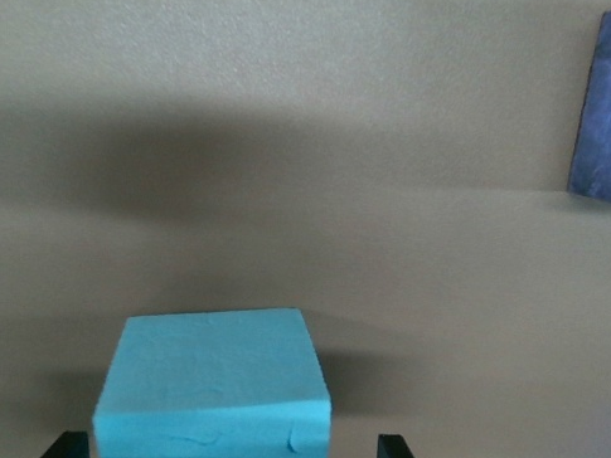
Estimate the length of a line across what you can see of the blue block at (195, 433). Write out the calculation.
Physical size ≈ 6.0 cm
Edge pixels: (96, 433), (328, 433)
Size in pixels = 328 - 96 = 232 px
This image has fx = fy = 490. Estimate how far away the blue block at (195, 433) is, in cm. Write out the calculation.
Distance = focal length × physical size / size in pixels = 490 × 6.0 / 232 = 12.7 cm
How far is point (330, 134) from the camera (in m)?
0.162
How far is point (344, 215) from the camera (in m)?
0.172
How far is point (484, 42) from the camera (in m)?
0.158
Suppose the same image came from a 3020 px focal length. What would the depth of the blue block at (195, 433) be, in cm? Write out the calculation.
Distance = focal length × physical size / size in pixels = 3020 × 6.0 / 232 = 78.1 cm
